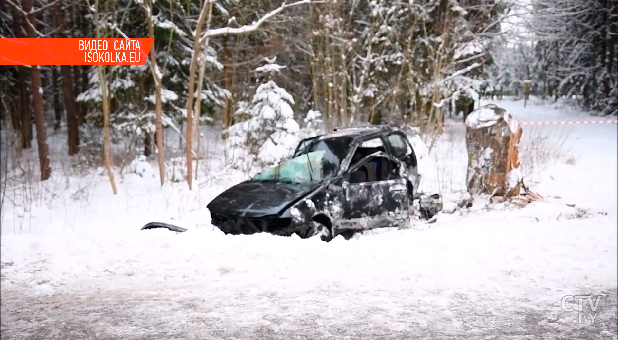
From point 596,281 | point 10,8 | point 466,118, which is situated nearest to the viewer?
point 596,281

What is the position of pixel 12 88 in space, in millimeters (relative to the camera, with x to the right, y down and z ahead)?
(-5570, -1537, 9117)

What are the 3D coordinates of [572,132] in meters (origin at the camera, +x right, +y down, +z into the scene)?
(3.72, -0.53, 6.86)

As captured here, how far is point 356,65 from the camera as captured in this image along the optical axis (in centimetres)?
779

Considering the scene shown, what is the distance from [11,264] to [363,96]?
17.6ft

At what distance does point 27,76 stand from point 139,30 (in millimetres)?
3896

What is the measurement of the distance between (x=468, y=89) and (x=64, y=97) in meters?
8.01

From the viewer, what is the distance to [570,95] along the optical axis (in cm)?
616

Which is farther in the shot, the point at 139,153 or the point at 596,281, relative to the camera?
the point at 139,153

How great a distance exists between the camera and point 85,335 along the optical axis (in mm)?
2980

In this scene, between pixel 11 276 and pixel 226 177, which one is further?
pixel 226 177

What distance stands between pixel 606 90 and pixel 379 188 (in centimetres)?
314

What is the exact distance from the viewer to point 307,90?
7121mm

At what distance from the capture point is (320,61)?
7141 millimetres

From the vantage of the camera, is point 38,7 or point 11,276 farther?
point 38,7

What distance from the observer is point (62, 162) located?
22.1ft

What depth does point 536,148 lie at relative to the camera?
24.8 feet

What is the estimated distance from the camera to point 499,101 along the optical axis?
7.10 m

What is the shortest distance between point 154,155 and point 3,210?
1.88 meters

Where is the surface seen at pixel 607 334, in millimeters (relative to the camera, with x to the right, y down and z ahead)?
(1839, 1012, 2994)

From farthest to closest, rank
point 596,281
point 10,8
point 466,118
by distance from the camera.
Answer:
point 466,118
point 10,8
point 596,281

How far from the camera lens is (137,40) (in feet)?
16.9

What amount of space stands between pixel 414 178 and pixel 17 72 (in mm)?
6592
